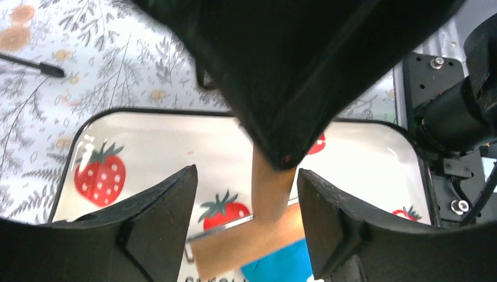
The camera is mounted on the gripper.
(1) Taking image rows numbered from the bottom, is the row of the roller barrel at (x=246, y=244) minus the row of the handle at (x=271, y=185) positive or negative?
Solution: negative
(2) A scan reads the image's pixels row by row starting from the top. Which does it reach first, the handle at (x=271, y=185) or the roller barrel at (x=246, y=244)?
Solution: the handle
